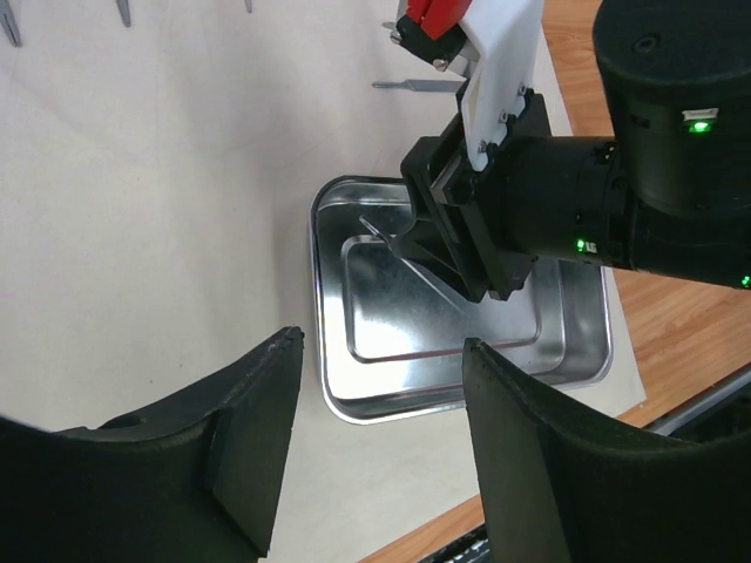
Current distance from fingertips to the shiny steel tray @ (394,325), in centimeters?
I'd put it at 19.6 cm.
